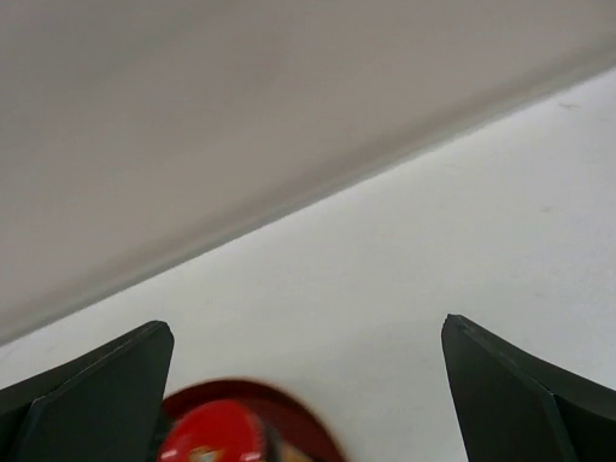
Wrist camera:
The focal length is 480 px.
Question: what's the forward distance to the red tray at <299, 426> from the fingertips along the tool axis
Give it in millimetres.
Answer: Approx. 76mm

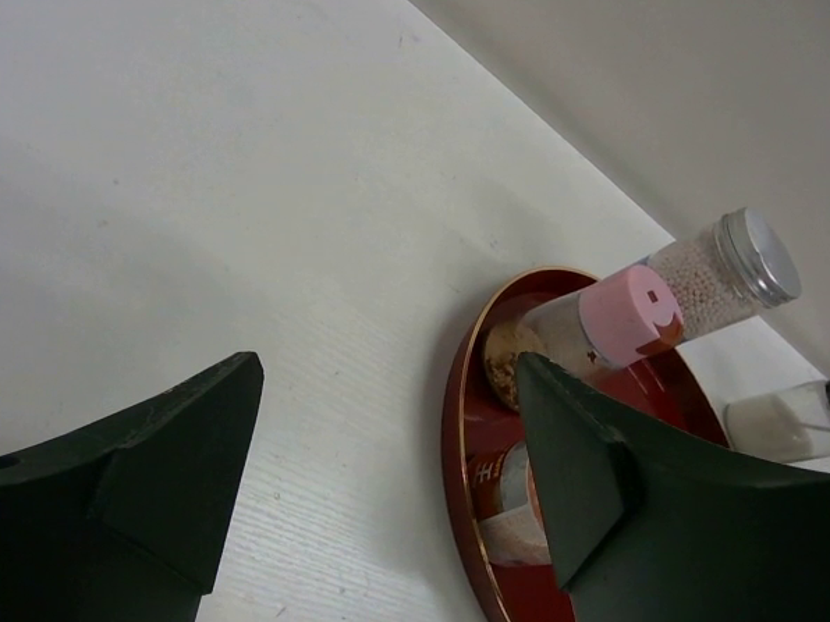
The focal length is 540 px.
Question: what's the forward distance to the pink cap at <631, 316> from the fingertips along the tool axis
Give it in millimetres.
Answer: Approx. 85mm

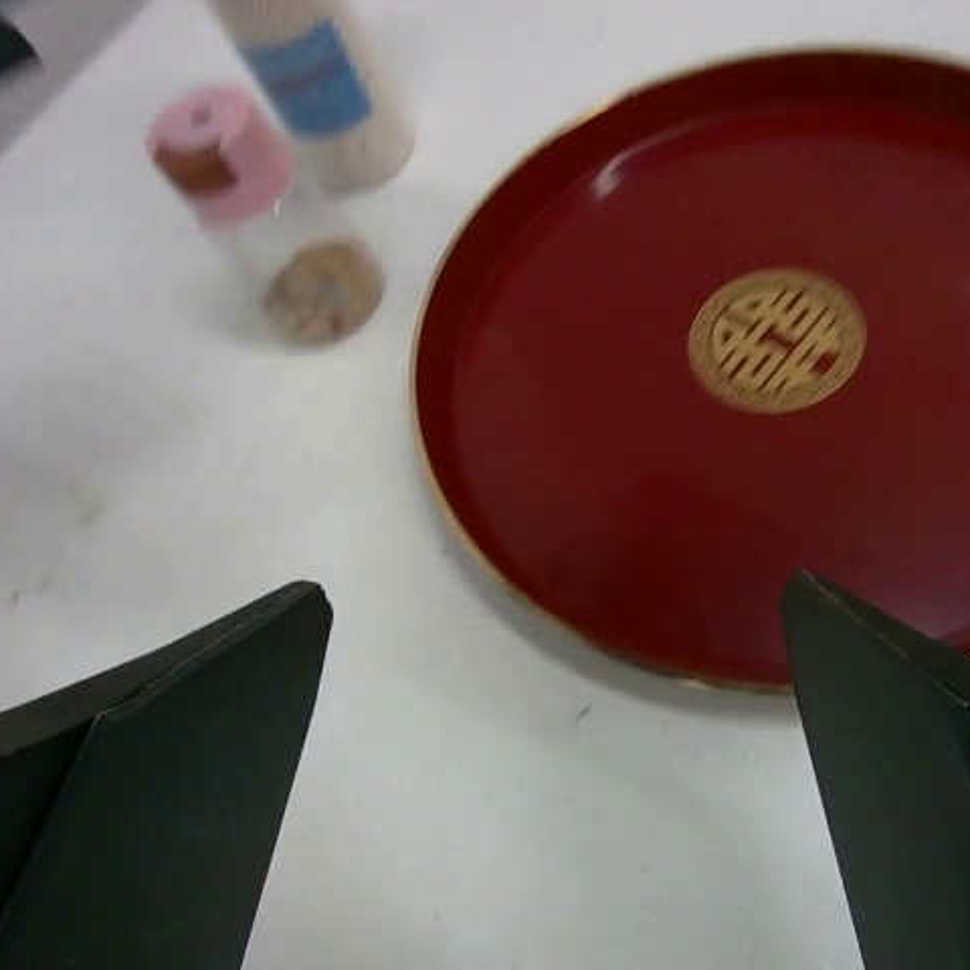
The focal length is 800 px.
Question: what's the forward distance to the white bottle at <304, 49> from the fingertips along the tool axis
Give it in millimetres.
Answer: Approx. 310mm

